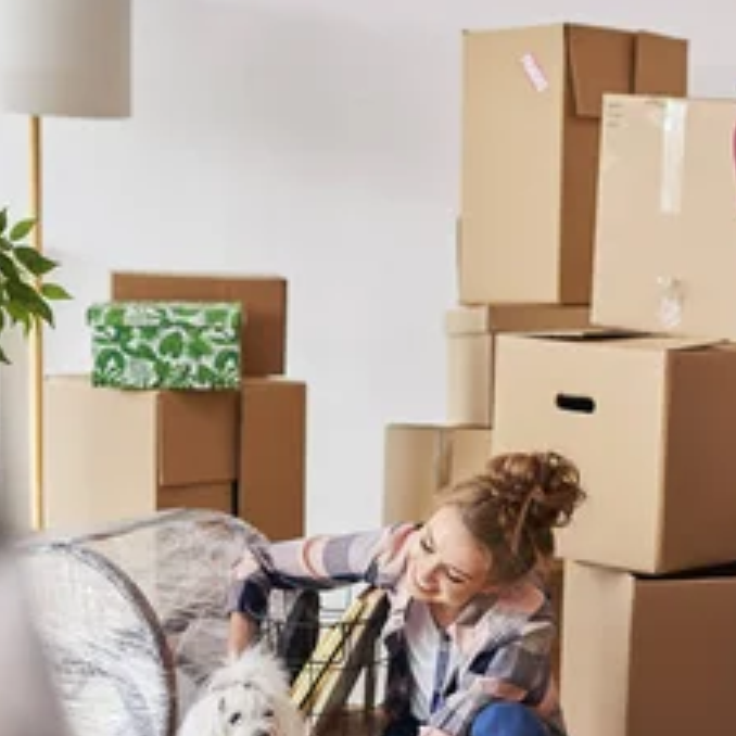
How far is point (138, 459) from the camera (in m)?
4.109
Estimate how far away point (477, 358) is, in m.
4.363
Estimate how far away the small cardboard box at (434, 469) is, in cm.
452.0
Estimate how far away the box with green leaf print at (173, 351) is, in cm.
408.6
